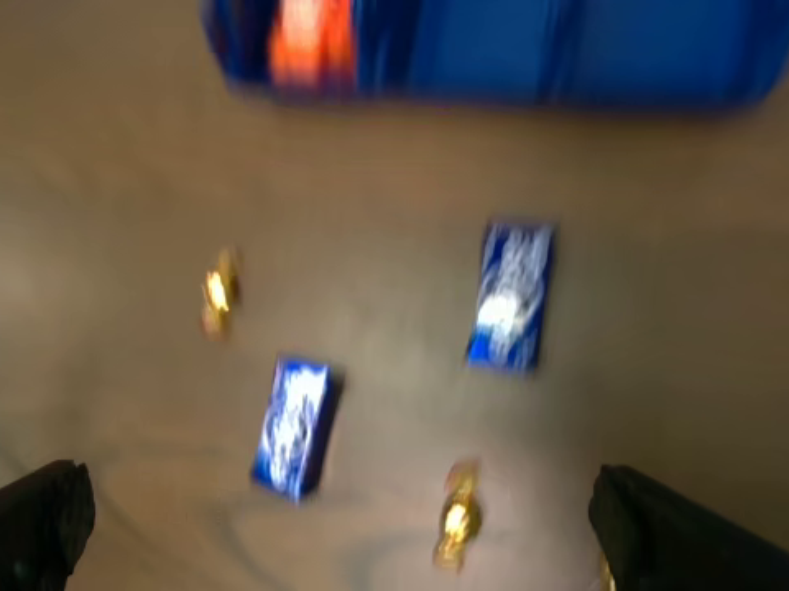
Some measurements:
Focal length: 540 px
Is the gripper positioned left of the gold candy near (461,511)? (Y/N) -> Y
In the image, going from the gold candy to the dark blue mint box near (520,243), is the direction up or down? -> up
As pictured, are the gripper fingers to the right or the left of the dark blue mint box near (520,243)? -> left
